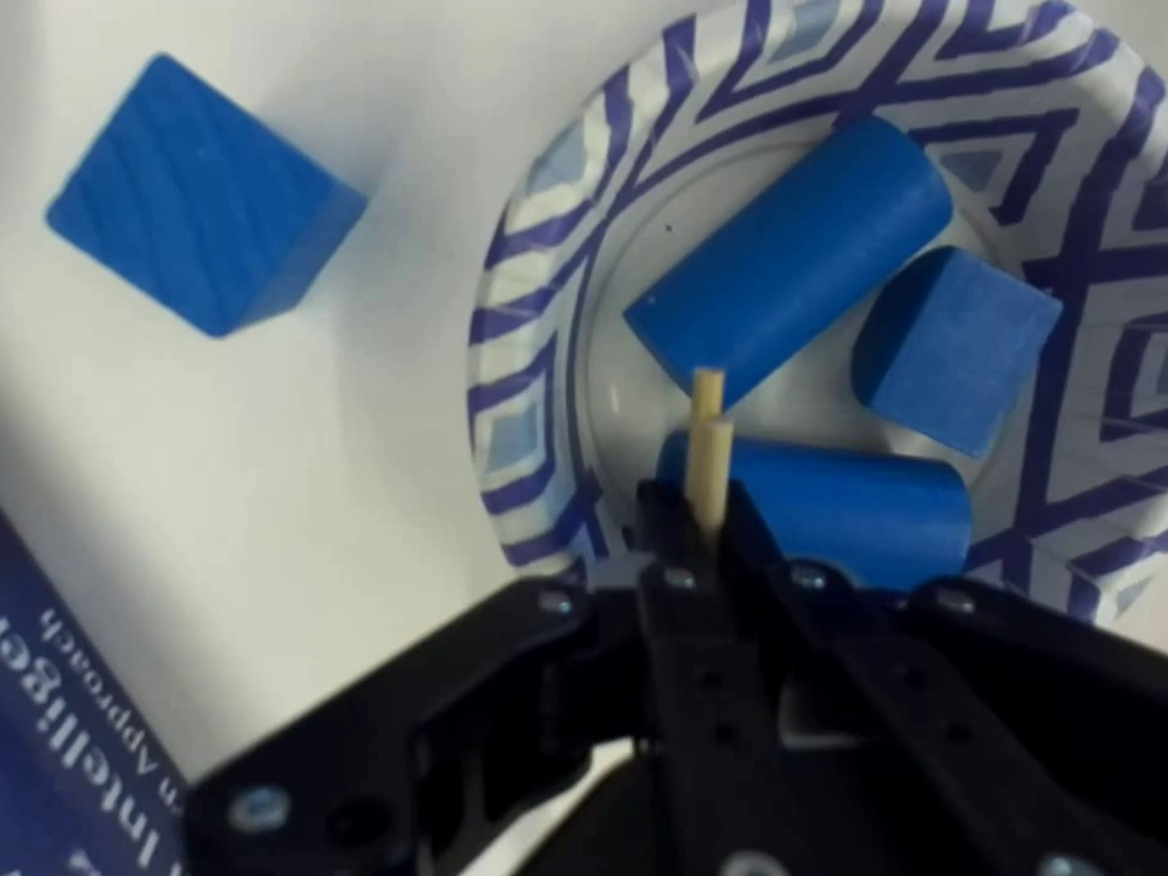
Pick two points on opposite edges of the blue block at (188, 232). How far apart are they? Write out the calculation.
Real span: about 2.9 cm
Edges: (146, 291), (265, 125)
Span in the image = sqrt((265 - 146)^2 + (291 - 125)^2) = 204 px
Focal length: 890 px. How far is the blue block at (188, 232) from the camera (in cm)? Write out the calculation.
Depth = focal length * real span / span in the image = 890 * 2.9 / 204 = 12.7 cm
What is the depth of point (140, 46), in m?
0.174
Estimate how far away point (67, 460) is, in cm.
19.0
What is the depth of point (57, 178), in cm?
17.8
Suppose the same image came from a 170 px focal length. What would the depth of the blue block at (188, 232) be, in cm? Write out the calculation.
Depth = focal length * real span / span in the image = 170 * 2.9 / 204 = 2.4 cm
